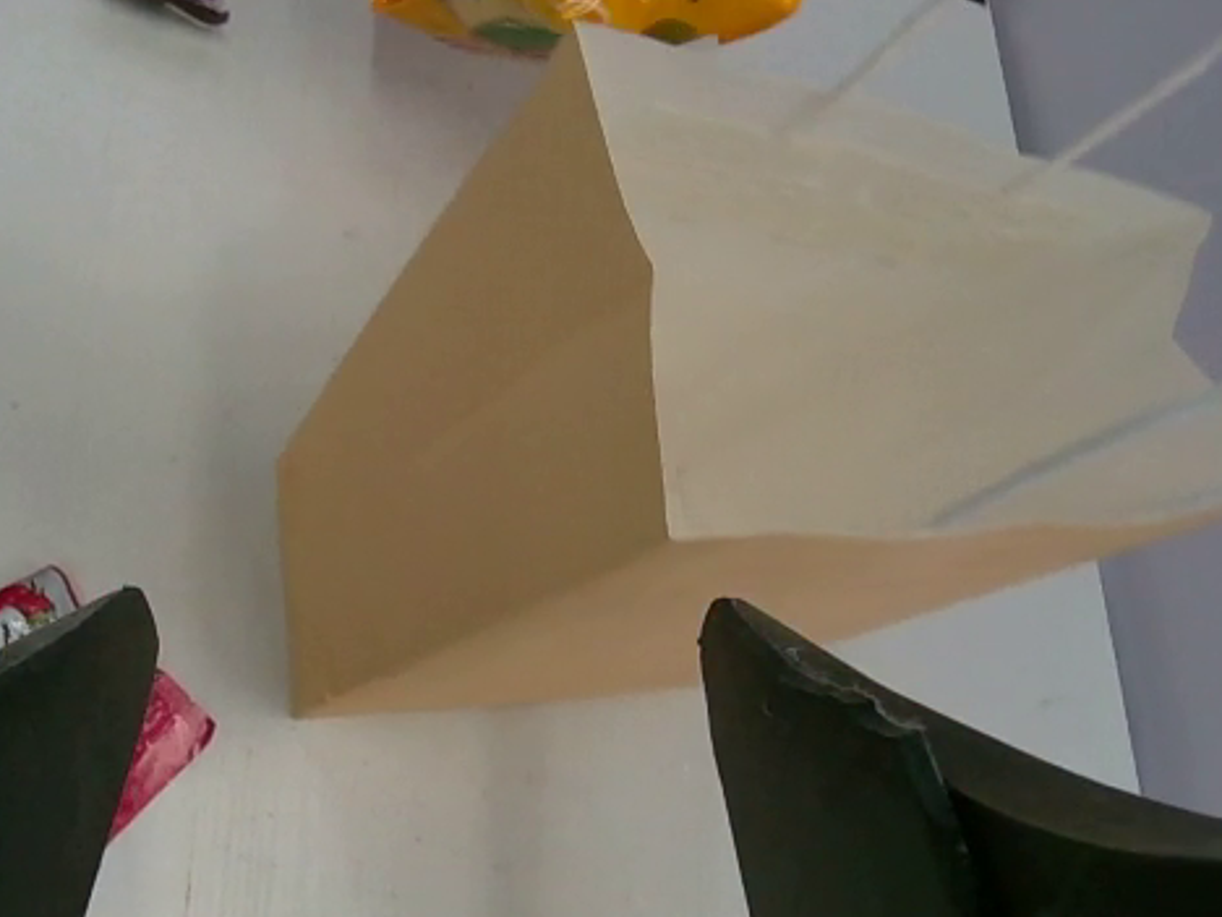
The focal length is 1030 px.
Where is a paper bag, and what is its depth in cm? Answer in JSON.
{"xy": [500, 495], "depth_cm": 24.5}
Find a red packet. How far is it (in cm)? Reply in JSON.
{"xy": [173, 735], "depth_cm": 39.1}
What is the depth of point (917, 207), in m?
0.302
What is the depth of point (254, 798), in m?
0.401
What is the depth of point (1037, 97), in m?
0.740
